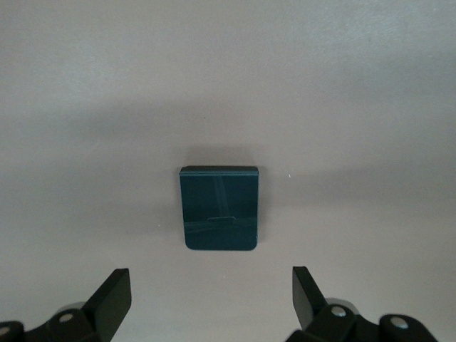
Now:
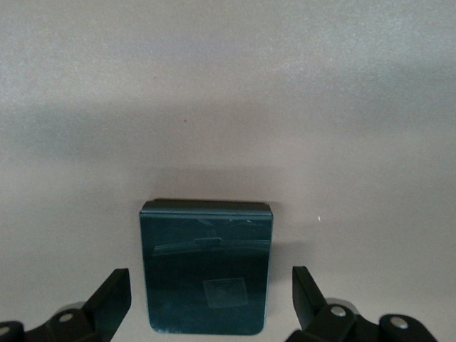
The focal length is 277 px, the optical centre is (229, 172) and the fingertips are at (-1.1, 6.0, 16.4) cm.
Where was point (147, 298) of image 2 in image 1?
[184, 228]
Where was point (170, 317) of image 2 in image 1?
[198, 240]
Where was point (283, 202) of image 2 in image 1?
[265, 165]
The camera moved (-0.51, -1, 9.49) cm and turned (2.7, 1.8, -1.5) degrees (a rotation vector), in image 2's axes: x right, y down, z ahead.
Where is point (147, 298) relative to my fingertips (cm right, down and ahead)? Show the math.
Same point in image 1: (184, 228)
Lens distortion: small
Corrected for the turn = (184, 228) rotated by (-2.7, -1.8, 1.5) degrees = (173, 241)
Disparity in y = 241 - 298 = -57 px
Pixels from centre = 241 - 172 = 69 px
Depth = (focal length × move down - pixels from centre × move ahead) / disparity = (277 × (-1) - 69 × 9.49) / (-57) = (-277 - 654.81) / (-57) = -931.81 / (-57) = 16.3 cm
Right of the camera = (x - centre x) × depth / focal length = (147 - 229) × 16.3 / 277 = -4.8 cm
Down from the camera = (y - centre y) × depth / focal length = (298 - 172) × 16.3 / 277 = 7.4 cm
Offset = (right, down, depth) - fingertips = (-4.8, 7.4, 16.3) - (-1.1, 6.0, 16.4) = (-3.7, 1.4, -0.1) cm
Between the fingers? maybe
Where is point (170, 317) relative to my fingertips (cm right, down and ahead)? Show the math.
Same point in image 1: (198, 240)
Lens distortion: small
Corrected for the turn = (198, 240) rotated by (-2.7, -1.8, 1.5) degrees = (187, 253)
Disparity in y = 253 - 317 = -64 px
Pixels from centre = 253 - 172 = 81 px
Depth = (focal length × move down - pixels from centre × move ahead) / disparity = (277 × (-1) - 81 × 9.49) / (-64) = (-277 - 768.69) / (-64) = -1045.69 / (-64) = 16.3 cm
Right of the camera = (x - centre x) × depth / focal length = (170 - 229) × 16.3 / 277 = -3.5 cm
Down from the camera = (y - centre y) × depth / focal length = (317 - 172) × 16.3 / 277 = 8.5 cm
Offset = (right, down, depth) - fingertips = (-3.5, 8.5, 16.3) - (-1.1, 6.0, 16.4) = (-2.4, 2.5, -0.1) cm
Between the fingers? no
